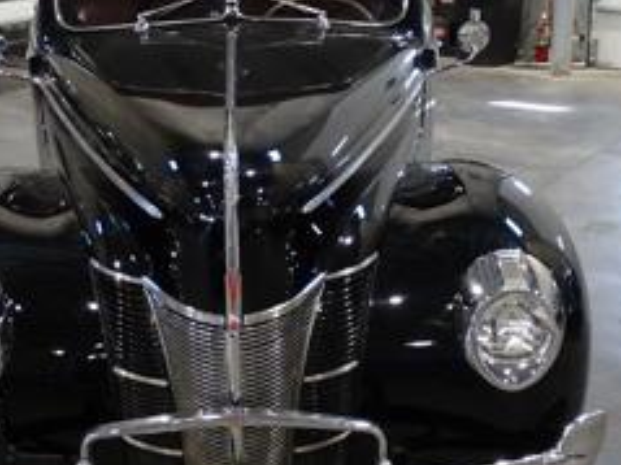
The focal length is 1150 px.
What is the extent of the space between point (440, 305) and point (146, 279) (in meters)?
0.59

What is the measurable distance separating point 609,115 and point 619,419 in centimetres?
422

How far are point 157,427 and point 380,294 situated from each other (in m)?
0.54

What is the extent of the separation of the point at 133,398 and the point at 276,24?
53.7 inches

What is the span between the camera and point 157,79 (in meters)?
2.79

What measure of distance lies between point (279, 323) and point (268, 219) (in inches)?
7.9

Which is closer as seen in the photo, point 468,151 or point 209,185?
point 209,185

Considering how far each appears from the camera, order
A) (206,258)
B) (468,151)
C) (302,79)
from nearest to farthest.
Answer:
(206,258)
(302,79)
(468,151)

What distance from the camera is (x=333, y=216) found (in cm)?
231

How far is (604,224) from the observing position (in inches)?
201

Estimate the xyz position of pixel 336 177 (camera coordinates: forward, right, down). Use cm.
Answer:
(239, 5, -11)

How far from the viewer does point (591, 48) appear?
890cm

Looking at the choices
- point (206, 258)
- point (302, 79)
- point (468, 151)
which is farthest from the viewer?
point (468, 151)

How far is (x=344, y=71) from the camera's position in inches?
116

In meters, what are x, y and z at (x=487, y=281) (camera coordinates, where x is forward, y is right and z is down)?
(2.31, 0.35, 0.10)

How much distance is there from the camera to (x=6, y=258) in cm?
234

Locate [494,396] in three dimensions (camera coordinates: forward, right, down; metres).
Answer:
(2.26, 0.36, 0.32)

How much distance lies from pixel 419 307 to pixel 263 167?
1.38 ft

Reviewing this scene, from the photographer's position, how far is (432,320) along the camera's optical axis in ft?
7.51

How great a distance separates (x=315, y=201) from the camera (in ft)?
7.54

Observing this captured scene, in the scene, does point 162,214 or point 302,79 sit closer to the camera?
point 162,214

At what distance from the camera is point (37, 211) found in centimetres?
250
